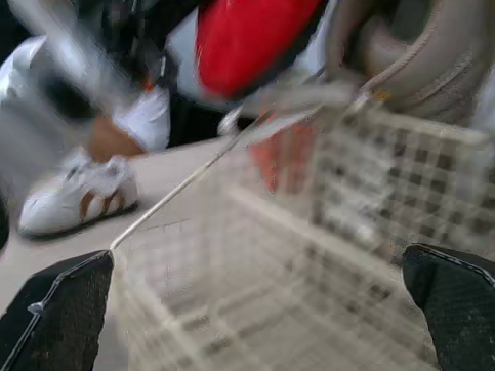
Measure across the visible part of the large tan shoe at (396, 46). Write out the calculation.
Physical span: about 7.8 cm
Edge pixels: (326, 46), (488, 46)
Span in the image = 488 - 326 = 162 px
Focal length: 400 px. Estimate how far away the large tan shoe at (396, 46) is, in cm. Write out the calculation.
Depth = focal length * physical span / span in the image = 400 * 7.8 / 162 = 19.3 cm
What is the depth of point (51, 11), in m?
0.179
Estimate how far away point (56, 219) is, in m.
0.463
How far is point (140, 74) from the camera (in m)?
0.211
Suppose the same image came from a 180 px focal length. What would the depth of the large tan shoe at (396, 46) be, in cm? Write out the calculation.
Depth = focal length * physical span / span in the image = 180 * 7.8 / 162 = 8.7 cm
